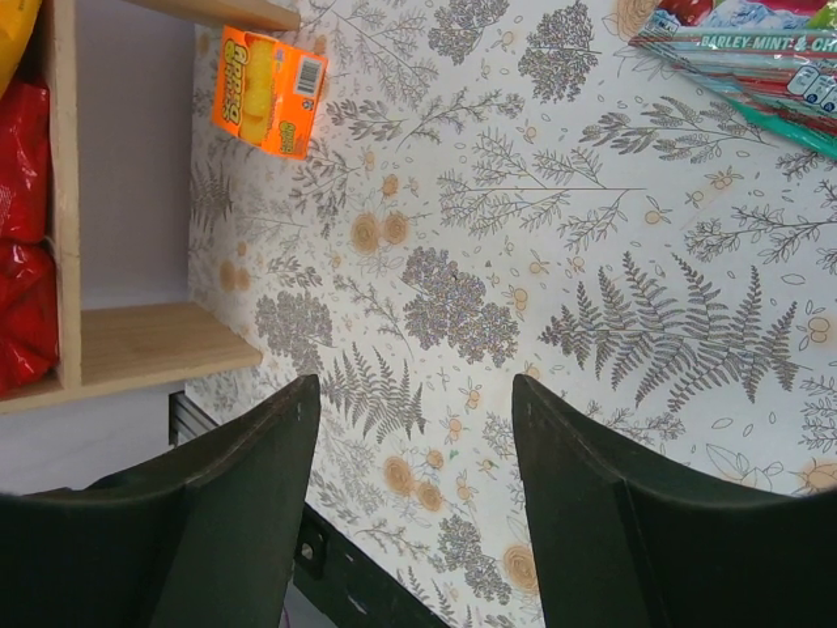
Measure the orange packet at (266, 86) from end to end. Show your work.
True span ≈ 10.3 cm
Edges: (253, 144), (277, 41)
Span in the image = √((277 − 253)² + (144 − 41)²) = 106 px
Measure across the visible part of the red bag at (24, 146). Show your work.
True span ≈ 12.9 cm
Edges: (24, 83), (24, 241)
Span in the image = 241 − 83 = 158 px
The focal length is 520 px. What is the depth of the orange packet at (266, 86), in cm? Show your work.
Depth = focal length × true span / span in the image = 520 × 10.3 / 106 = 50.5 cm
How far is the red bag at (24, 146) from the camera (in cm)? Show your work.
Depth = focal length × true span / span in the image = 520 × 12.9 / 158 = 42.5 cm
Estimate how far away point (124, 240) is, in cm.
70.6
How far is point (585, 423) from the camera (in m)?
0.104
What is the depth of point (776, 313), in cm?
28.2
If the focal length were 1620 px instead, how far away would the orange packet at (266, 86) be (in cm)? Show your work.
Depth = focal length × true span / span in the image = 1620 × 10.3 / 106 = 157.4 cm
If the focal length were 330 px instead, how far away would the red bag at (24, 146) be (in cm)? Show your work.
Depth = focal length × true span / span in the image = 330 × 12.9 / 158 = 26.9 cm
